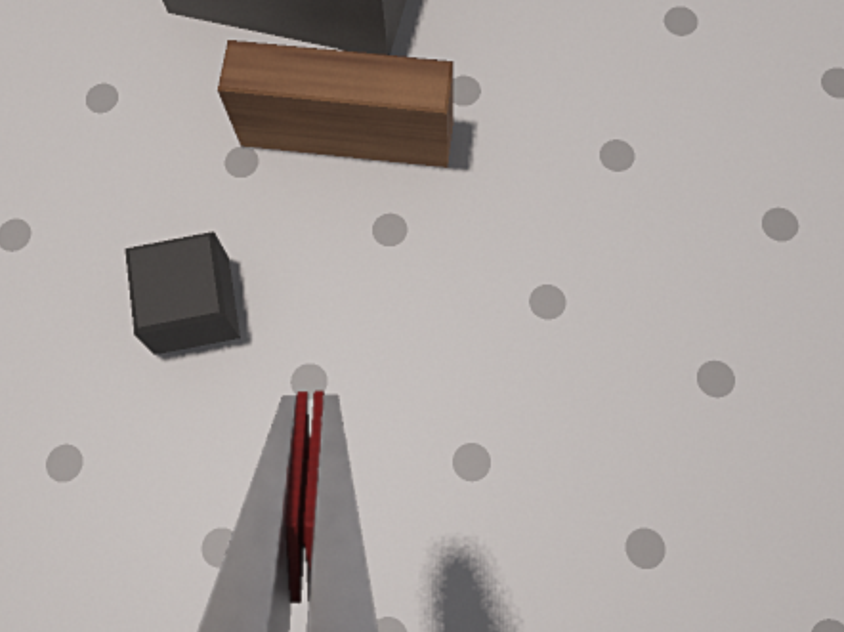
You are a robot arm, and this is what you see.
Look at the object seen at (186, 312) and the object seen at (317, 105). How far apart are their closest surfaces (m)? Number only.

0.034

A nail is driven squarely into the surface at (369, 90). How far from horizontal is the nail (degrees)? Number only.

89

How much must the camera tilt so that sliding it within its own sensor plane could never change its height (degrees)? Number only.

16

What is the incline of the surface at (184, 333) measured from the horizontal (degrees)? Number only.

89

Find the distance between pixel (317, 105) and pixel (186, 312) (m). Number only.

0.063

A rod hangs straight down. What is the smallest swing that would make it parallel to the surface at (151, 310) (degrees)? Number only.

90

